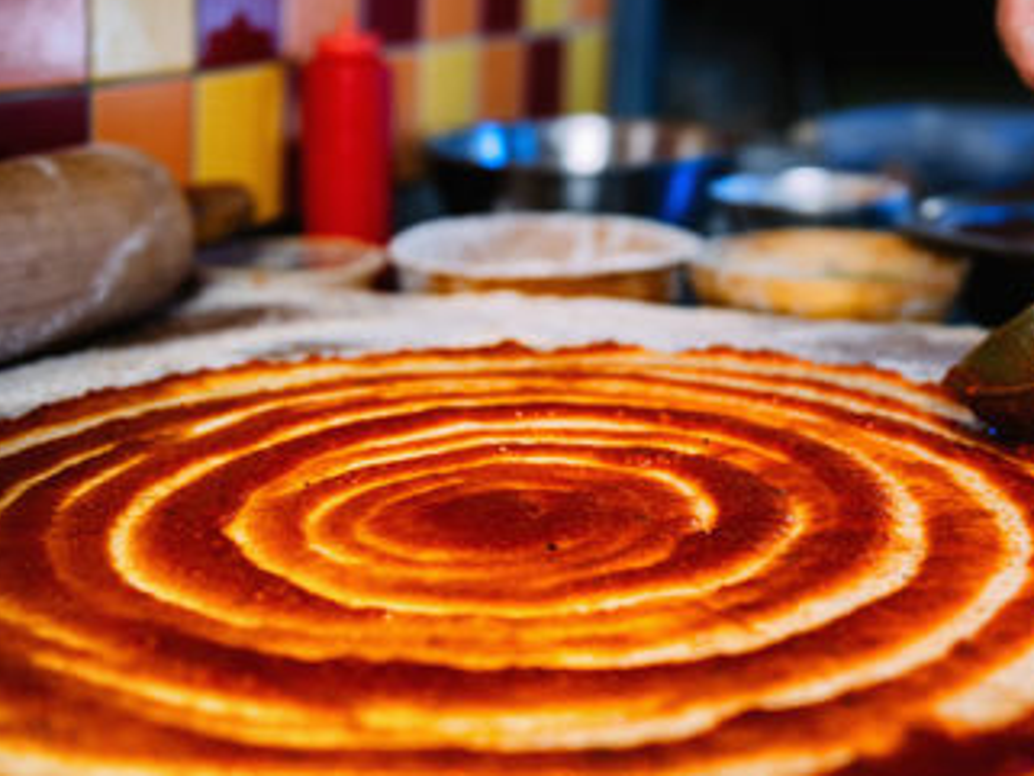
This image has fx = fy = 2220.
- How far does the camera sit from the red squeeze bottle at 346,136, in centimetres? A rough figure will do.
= 152
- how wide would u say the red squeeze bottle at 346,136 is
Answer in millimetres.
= 60
